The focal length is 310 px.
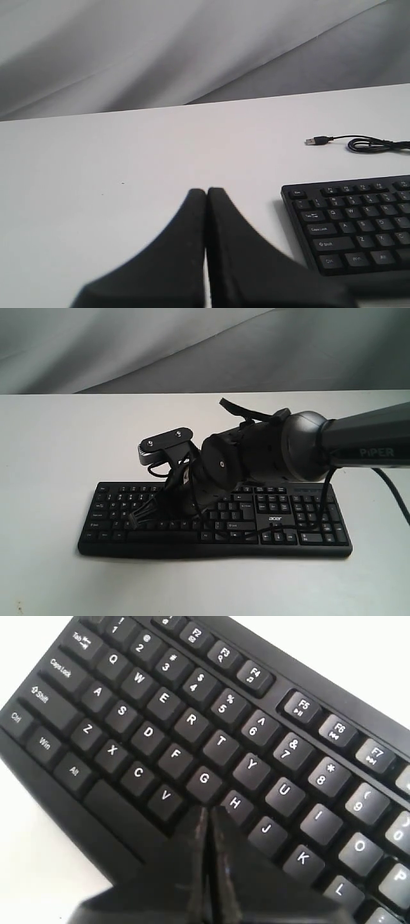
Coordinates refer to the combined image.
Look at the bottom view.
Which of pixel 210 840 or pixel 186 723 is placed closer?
pixel 210 840

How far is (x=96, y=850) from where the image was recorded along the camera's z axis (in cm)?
16.5

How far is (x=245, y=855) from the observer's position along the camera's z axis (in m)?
0.080

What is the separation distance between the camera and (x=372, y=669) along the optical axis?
0.170m

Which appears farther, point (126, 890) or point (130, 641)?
point (130, 641)

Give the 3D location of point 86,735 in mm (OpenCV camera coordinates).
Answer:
(-64, -12, 170)

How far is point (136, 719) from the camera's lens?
0.166 metres

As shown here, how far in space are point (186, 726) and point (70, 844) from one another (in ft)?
0.314

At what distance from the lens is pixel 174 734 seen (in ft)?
0.530

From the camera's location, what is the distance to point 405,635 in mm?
171

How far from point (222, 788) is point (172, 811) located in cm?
2.7

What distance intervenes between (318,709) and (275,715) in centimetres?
2.0

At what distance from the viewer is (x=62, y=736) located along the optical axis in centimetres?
17.4

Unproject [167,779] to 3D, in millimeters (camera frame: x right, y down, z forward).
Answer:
(-18, 11, 158)

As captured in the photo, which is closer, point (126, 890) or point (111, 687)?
point (126, 890)

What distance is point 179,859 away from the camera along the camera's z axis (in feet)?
0.253

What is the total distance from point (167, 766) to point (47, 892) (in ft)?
0.333
